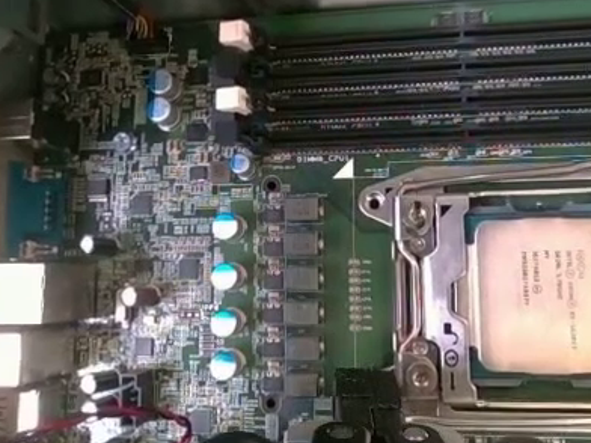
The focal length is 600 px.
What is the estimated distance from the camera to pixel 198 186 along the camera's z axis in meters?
0.19

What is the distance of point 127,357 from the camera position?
18.9 centimetres

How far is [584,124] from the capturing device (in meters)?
0.17

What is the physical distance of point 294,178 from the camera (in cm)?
18.5

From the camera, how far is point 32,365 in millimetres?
172

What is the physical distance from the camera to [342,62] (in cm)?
18.4

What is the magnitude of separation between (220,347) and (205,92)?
0.08 meters

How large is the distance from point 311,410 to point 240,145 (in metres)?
0.08

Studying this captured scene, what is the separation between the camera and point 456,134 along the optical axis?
6.92 inches

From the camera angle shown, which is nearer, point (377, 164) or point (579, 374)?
point (579, 374)

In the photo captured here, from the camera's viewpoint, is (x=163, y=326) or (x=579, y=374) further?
(x=163, y=326)

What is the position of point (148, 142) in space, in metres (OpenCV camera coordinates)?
(-0.048, -0.026, 0.195)

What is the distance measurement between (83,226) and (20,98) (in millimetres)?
45

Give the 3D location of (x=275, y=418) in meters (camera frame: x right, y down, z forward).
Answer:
(-0.006, 0.058, 0.178)

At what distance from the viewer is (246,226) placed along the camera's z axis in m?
0.19

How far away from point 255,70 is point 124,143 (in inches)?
2.02

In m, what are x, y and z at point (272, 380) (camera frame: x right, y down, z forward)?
(-0.007, 0.047, 0.179)

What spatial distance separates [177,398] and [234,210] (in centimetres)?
6.0

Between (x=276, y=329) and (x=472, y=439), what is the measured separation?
0.06 meters

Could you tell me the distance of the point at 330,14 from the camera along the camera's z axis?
187mm
